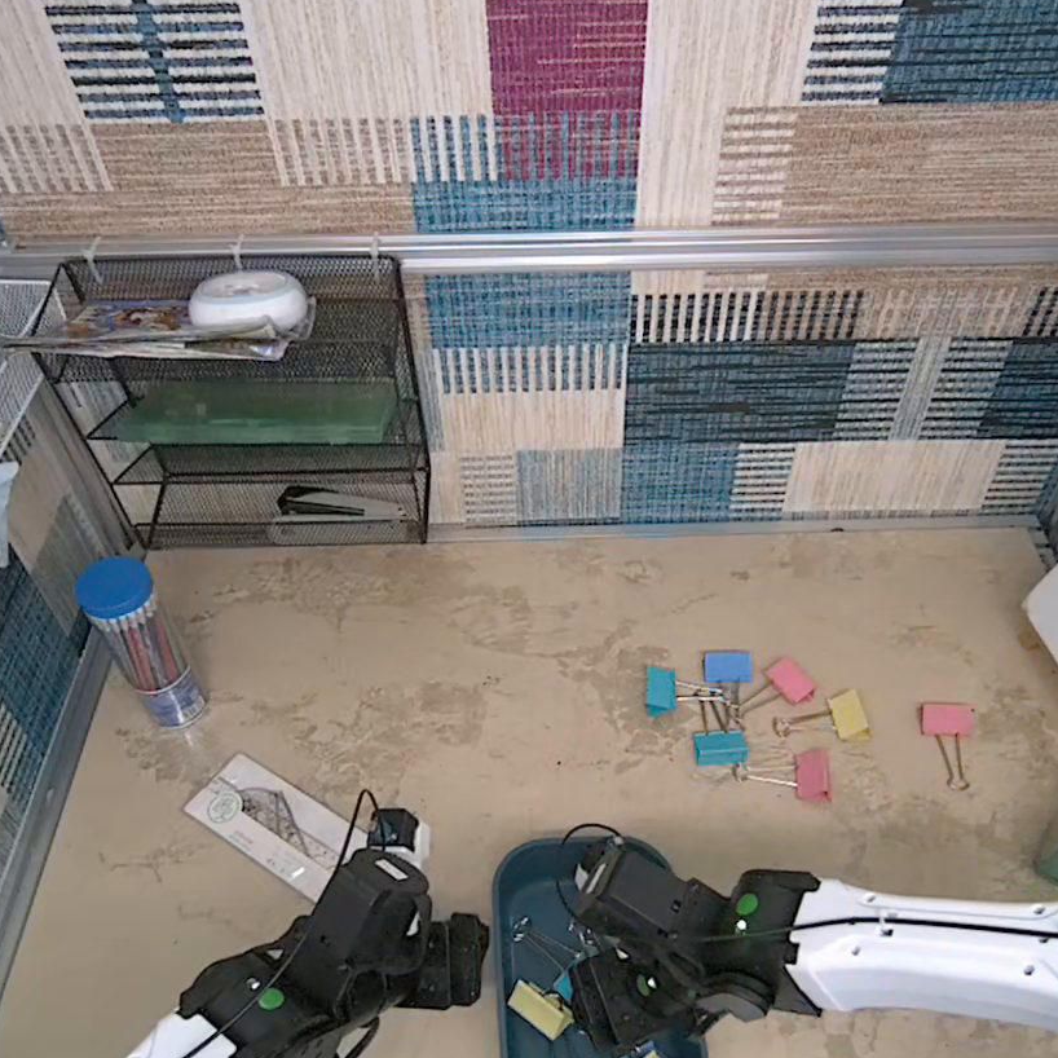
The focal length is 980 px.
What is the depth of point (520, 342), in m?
1.070
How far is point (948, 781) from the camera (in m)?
1.004
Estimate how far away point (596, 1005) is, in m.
0.744
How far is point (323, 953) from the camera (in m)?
0.628
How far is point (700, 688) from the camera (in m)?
1.074
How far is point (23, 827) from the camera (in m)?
1.036
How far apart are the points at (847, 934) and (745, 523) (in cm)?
77.4
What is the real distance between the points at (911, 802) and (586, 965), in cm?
42.2
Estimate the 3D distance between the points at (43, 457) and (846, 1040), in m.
1.019
